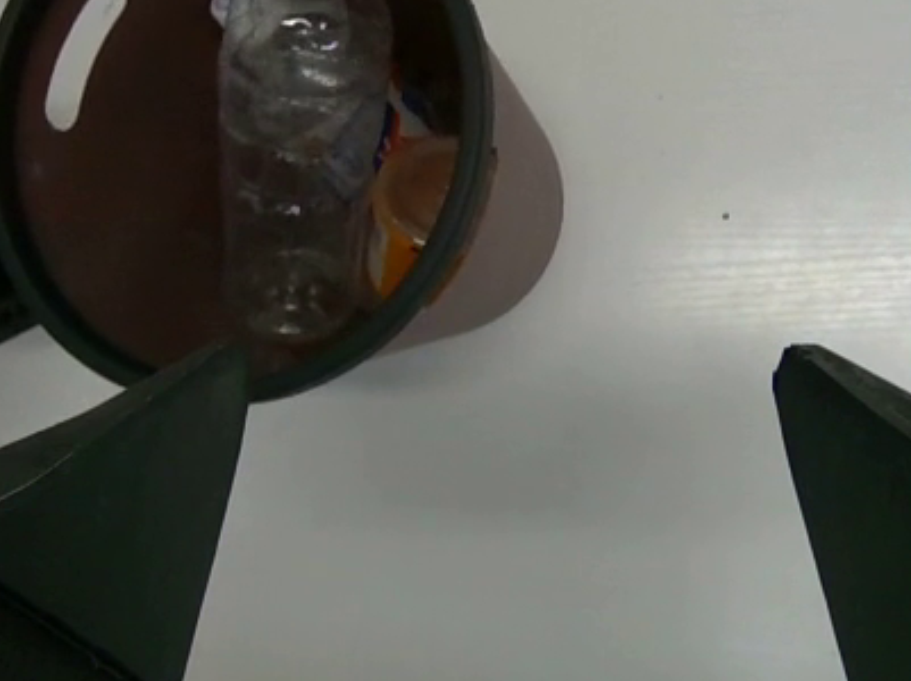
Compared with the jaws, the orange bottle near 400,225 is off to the left.
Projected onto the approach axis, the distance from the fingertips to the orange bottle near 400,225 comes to 154 mm.
